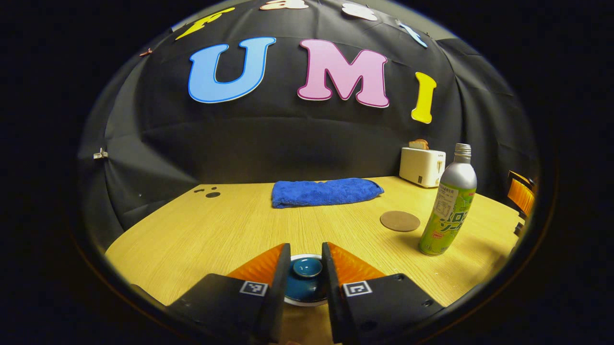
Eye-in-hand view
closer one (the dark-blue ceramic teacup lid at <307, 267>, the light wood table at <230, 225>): the dark-blue ceramic teacup lid
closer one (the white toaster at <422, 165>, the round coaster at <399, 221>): the round coaster
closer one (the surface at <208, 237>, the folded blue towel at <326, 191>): the surface at <208, 237>
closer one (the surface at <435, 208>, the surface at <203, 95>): the surface at <435, 208>
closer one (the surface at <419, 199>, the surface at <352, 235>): the surface at <352, 235>
